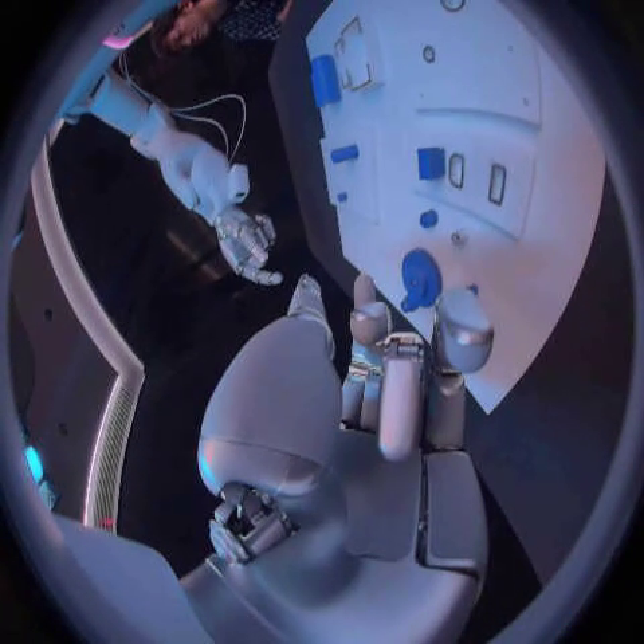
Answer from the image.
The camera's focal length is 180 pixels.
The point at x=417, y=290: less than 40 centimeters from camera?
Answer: Yep
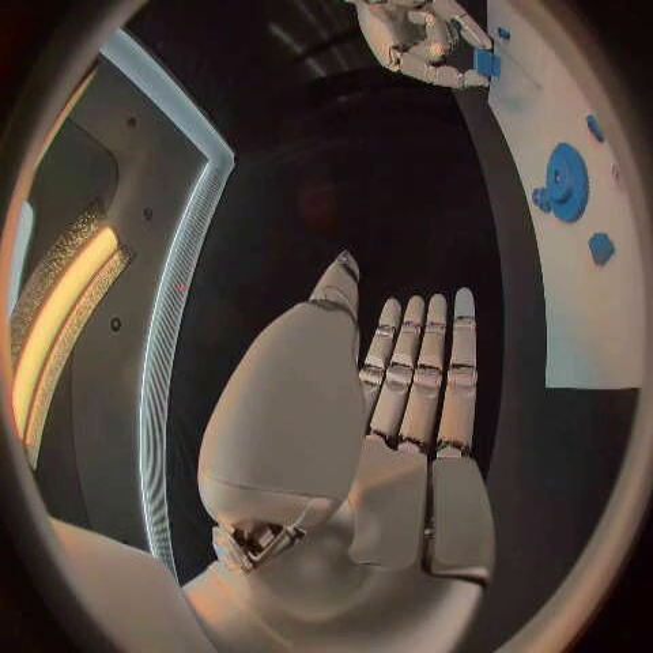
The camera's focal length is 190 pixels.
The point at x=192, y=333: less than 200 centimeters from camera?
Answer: Yep
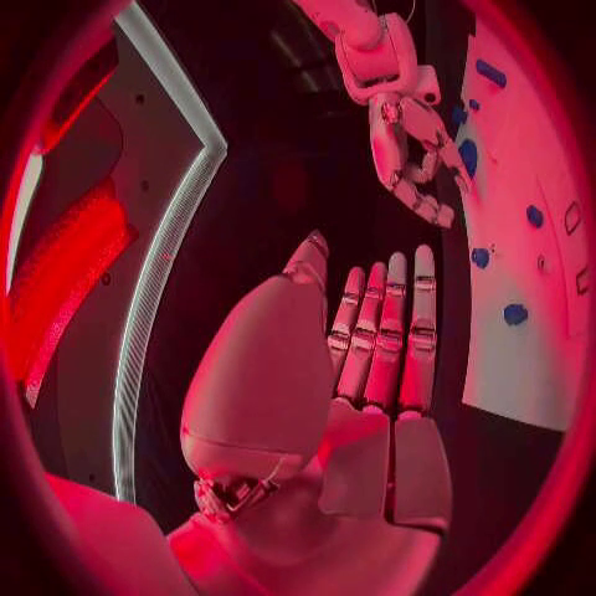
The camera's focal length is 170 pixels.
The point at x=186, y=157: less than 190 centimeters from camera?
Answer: Yep
